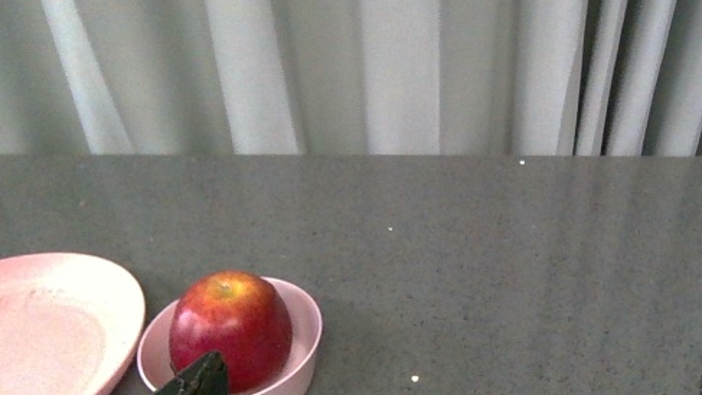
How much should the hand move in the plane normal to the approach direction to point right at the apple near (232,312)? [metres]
left 0.123 and down 0.148
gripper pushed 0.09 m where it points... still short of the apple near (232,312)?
Yes
